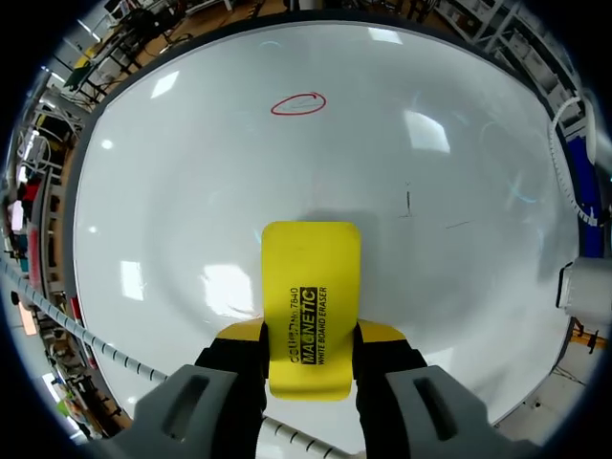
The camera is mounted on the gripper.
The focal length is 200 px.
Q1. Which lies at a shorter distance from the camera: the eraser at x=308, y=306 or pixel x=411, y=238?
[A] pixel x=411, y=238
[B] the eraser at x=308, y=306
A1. B

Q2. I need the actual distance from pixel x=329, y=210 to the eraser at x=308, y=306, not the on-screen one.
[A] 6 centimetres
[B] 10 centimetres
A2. A

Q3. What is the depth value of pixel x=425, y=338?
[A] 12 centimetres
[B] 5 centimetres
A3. A

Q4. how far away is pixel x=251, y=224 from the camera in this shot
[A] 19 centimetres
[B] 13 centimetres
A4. B

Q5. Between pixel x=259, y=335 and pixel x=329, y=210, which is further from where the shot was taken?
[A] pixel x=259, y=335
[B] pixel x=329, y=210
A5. B

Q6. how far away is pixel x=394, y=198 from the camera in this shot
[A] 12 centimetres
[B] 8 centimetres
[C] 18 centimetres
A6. A

